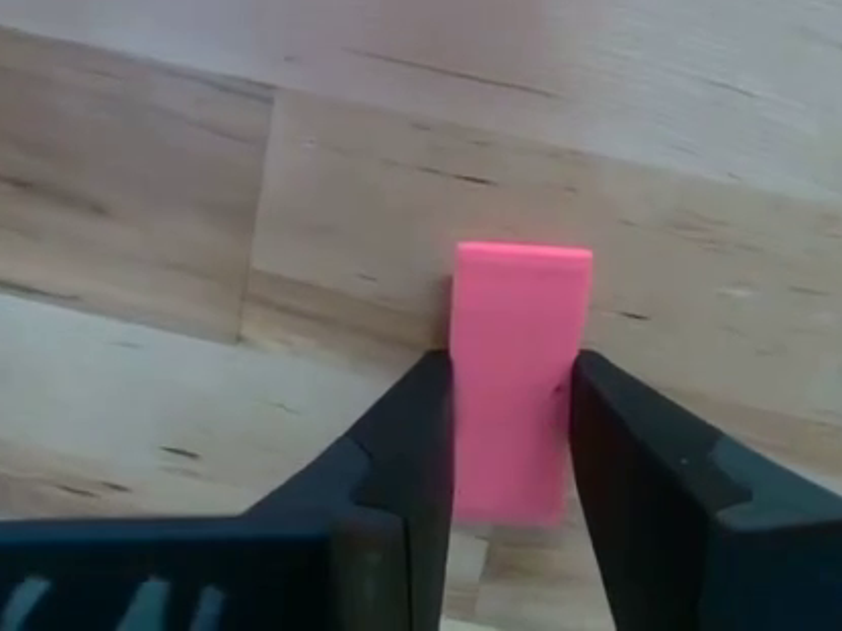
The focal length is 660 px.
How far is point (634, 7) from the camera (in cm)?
8.6
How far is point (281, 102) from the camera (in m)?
0.09
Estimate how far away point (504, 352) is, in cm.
9.3
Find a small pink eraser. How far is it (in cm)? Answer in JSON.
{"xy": [520, 289], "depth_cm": 9.1}
